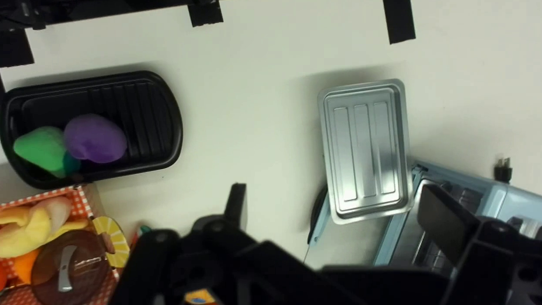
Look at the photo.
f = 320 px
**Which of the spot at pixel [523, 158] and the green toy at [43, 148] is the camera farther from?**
the spot at pixel [523, 158]

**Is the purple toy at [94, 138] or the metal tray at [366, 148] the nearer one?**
the purple toy

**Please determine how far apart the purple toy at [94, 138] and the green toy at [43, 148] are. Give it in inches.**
around 2.9 inches

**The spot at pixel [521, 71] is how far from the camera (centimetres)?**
around 60.5 centimetres

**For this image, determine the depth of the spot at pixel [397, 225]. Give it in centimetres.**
around 57.7 centimetres

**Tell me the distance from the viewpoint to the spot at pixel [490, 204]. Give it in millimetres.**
around 410 millimetres

